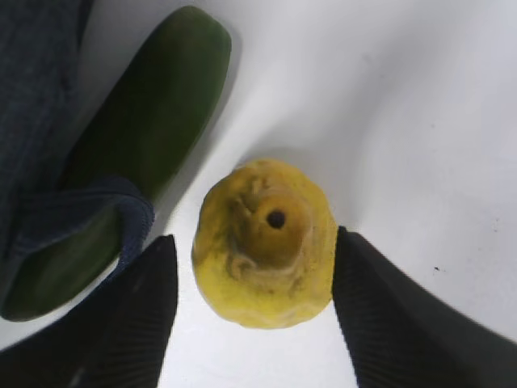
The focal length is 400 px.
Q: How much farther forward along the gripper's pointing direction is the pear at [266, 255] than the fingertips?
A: Close to 1.8 cm.
